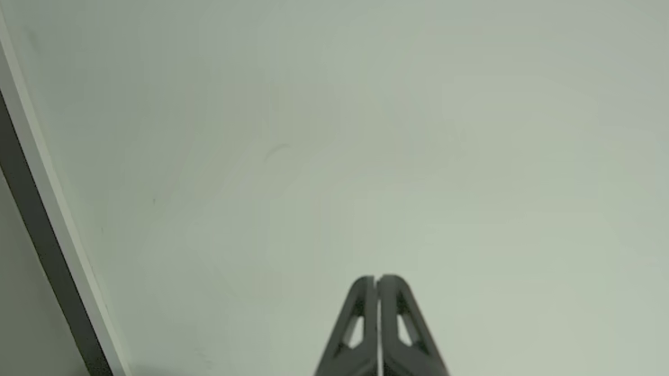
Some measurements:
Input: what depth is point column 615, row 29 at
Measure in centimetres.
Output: 48.6
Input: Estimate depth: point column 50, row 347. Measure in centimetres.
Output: 68.1
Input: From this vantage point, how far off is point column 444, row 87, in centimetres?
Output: 53.0
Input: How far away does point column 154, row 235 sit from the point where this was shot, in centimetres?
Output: 64.5
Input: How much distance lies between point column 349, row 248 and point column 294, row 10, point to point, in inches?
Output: 12.1
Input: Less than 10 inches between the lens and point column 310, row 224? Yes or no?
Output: No
